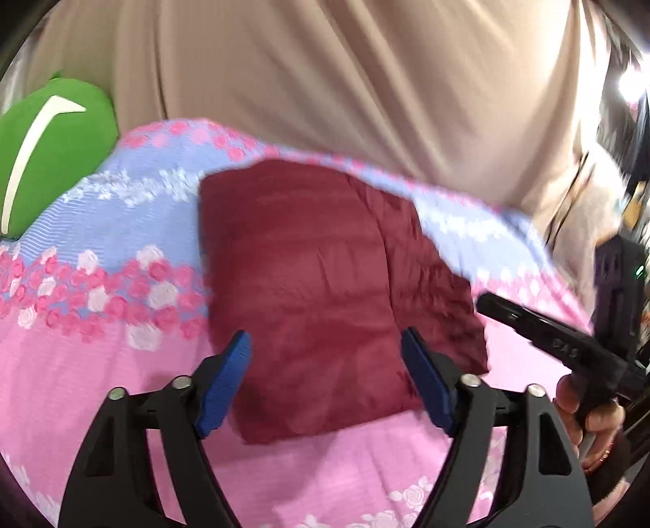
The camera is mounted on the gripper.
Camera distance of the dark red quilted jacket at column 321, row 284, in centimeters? Maybe 19 centimeters.
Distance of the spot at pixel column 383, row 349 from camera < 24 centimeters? Yep
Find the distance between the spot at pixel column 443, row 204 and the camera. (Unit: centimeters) The camera is 57 centimeters from the spot at pixel column 443, row 204.
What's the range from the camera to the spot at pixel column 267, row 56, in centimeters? About 32 centimeters from the camera.
